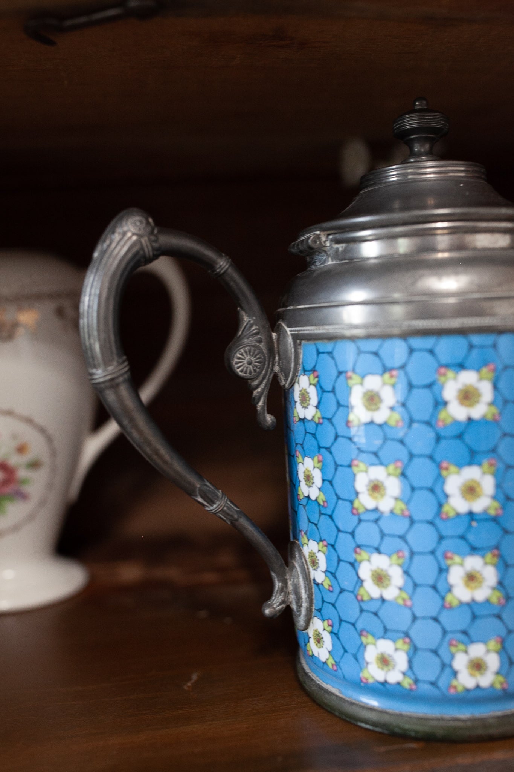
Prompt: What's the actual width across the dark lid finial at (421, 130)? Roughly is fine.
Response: 2 cm

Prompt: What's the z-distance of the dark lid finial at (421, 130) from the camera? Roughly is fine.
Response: 40 cm

